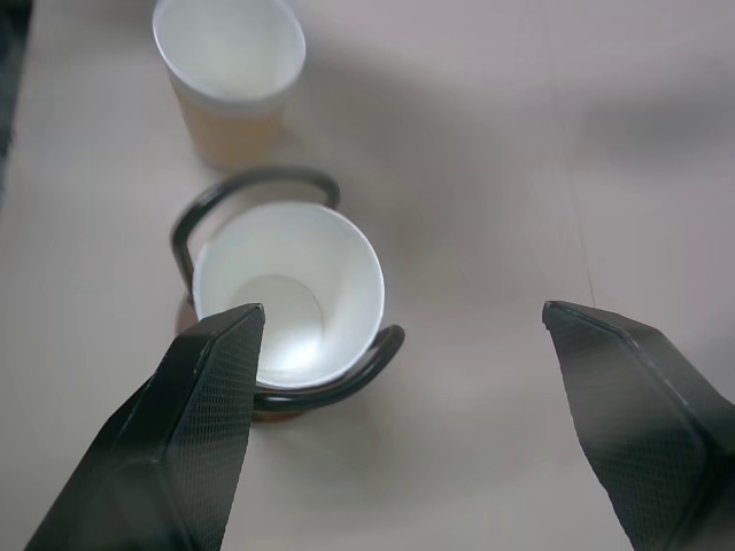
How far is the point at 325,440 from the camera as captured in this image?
10.73 inches

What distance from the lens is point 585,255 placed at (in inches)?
14.59

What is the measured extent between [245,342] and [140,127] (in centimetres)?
25.5

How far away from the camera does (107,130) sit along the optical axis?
0.283 meters

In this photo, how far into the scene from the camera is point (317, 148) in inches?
12.42

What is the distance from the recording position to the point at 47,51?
0.283m

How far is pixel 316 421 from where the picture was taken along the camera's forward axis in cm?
27.3

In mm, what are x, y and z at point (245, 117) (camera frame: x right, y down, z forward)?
(-62, -84, 241)

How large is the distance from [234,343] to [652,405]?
0.225 ft

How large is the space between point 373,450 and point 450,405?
5.9 centimetres

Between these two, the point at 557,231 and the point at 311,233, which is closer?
the point at 311,233

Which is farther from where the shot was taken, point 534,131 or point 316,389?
point 534,131

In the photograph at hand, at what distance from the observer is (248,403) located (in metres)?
0.093

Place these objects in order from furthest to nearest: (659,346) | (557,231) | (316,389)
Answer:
1. (557,231)
2. (316,389)
3. (659,346)

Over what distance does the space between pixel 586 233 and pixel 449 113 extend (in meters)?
0.152

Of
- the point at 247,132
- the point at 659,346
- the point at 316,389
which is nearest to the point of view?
the point at 659,346

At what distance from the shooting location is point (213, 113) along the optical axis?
23.5 centimetres

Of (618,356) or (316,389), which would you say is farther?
(316,389)

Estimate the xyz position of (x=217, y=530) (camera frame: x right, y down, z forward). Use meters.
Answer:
(-0.024, 0.042, 0.074)

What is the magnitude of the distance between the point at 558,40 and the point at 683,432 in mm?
449

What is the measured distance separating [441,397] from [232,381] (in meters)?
0.236

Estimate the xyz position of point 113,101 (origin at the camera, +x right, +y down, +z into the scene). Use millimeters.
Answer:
(-159, -112, 287)

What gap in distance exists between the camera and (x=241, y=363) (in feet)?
0.288
